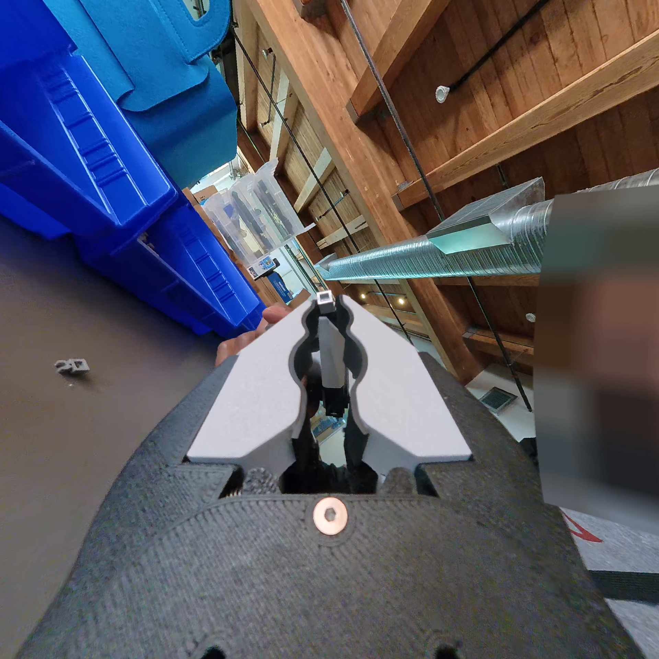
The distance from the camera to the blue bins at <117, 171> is 0.24 m.
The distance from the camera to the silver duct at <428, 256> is 2.78 m.
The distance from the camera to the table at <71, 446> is 0.13 m.
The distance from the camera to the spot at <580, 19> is 1.67 m.
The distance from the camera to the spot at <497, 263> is 2.06 m.
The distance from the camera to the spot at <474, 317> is 4.42 m.
